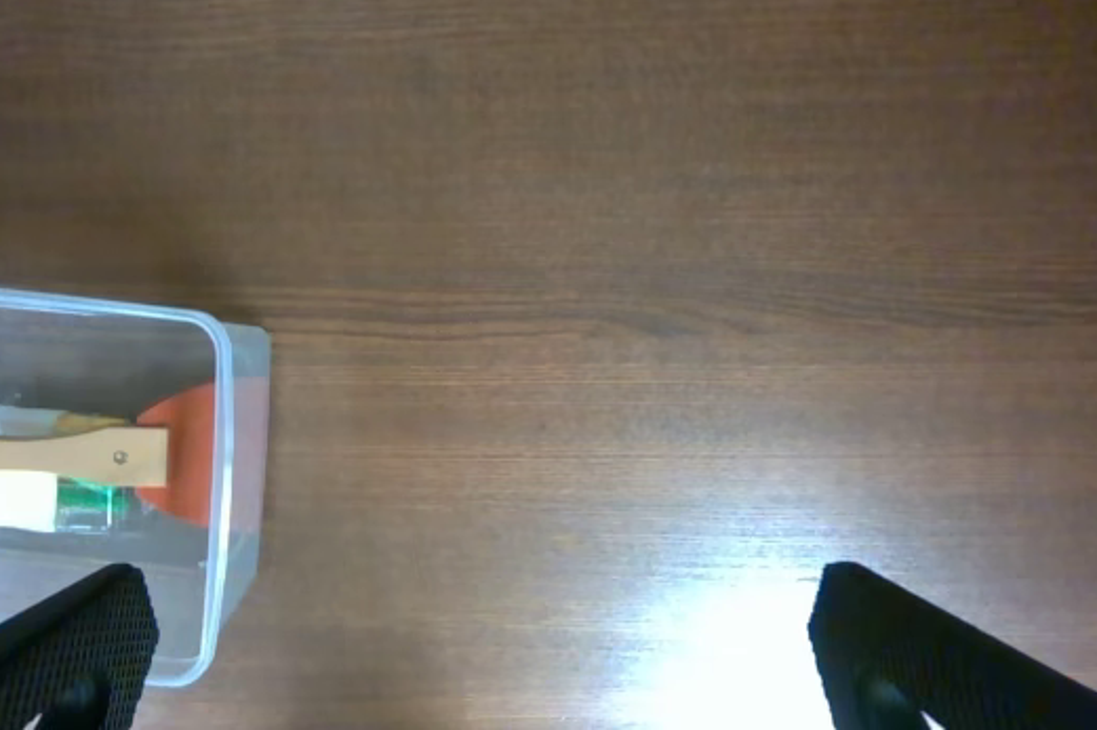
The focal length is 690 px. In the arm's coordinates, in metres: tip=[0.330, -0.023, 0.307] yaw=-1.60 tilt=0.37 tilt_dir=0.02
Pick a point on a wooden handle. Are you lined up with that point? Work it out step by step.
Wooden handle: at (114, 457)
Spot straight below the gripper: (484, 377)
Offset right in the image ≈ -0.209 m
Offset up in the image ≈ -0.044 m
Image right, in the arm's axes = (cos(yaw), sin(yaw)) = (cos(-1.60), sin(-1.60)) = (-0.029, -1.000)
Image up, in the arm's axes = (-sin(yaw), cos(yaw)) = (1.000, -0.029)
Move = offset right * image right + offset up * image up = -0.209 * (-0.029, -1.000) + (-0.044) * (1.000, -0.029) = (-0.038, 0.210) m
Target = tip + move = (0.330, -0.023) + (-0.038, 0.210) = (0.292, 0.187) m
Distance to move = sqrt((-0.038)^2 + 0.210^2) = 0.213 m
Lined up (within 0.02 m)? 0.213 >= 0.02, so no
